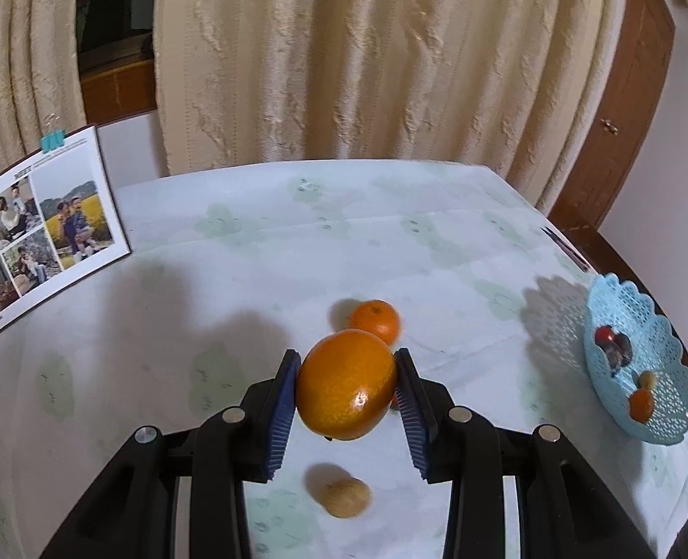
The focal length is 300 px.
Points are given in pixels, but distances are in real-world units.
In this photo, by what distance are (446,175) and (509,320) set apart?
27.9 cm

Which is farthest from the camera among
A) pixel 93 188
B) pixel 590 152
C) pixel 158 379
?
pixel 590 152

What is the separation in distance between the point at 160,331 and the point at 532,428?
306 millimetres

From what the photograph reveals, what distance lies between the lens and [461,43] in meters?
0.52

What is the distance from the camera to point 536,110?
66.1 cm

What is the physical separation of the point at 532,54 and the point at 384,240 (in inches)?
28.47

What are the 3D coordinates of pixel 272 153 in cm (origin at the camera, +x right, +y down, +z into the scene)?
(-13.1, -22.9, 50.9)

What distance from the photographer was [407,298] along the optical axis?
0.27 m

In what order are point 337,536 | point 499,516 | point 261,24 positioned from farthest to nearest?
point 261,24 > point 337,536 > point 499,516

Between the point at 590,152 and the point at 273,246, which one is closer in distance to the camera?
the point at 273,246

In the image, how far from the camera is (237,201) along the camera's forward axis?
1.087 ft

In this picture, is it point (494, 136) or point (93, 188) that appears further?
point (494, 136)

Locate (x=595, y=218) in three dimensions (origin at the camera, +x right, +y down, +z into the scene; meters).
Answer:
(1.862, -0.453, 1.634)

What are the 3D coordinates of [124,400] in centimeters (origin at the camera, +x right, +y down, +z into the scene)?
(-15.9, 8.7, 16.3)

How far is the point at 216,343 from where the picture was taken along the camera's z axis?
0.21 m

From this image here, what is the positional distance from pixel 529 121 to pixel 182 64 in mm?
912

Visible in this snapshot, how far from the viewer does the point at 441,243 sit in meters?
0.33

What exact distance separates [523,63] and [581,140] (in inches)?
14.33

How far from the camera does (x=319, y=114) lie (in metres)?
0.55

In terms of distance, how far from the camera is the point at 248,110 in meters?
0.47

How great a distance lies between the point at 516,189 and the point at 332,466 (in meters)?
0.97

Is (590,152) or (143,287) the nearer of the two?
(143,287)

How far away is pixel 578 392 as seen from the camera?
208 mm
